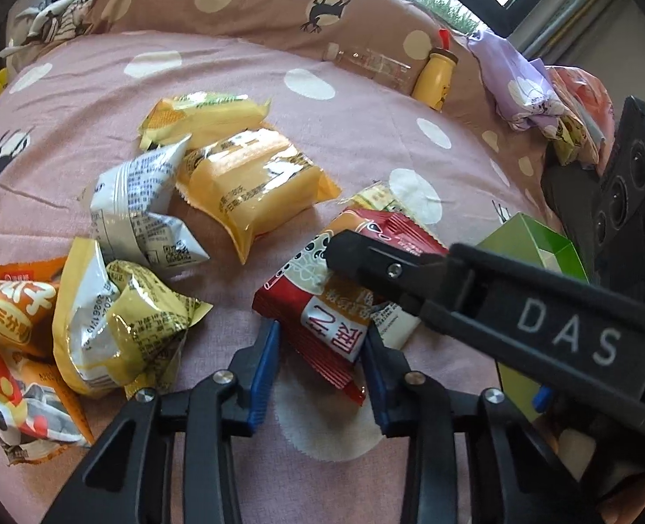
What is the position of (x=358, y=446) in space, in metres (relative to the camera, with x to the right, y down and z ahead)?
(0.019, 0.098, 0.116)

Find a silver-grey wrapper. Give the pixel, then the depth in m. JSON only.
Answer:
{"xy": [139, 210], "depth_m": 0.091}

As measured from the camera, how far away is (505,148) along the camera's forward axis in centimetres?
57.4

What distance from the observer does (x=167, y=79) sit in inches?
7.39

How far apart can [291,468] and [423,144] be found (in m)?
0.368

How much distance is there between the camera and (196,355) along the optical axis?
11.2 centimetres

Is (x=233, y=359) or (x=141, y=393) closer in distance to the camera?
(x=141, y=393)

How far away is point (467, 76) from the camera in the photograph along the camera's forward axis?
1.392 feet

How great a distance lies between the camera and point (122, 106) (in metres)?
0.154

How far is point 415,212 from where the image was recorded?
9.11 inches

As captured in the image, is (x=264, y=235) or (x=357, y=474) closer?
(x=357, y=474)

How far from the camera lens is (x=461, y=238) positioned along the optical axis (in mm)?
245

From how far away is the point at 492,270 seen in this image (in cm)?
5.4

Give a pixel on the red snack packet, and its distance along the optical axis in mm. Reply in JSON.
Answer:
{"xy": [323, 319], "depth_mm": 111}

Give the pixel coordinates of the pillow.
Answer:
(257, 12)

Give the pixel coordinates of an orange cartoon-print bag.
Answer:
[12,359]

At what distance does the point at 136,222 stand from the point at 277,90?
23.2cm

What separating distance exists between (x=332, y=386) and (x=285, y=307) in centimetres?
5.2

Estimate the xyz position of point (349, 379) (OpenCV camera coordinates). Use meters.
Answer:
(0.011, 0.051, 0.108)

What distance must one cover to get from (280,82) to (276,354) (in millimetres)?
290

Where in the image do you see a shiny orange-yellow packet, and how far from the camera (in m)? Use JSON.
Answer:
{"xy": [252, 188], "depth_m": 0.138}

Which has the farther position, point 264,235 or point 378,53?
point 378,53
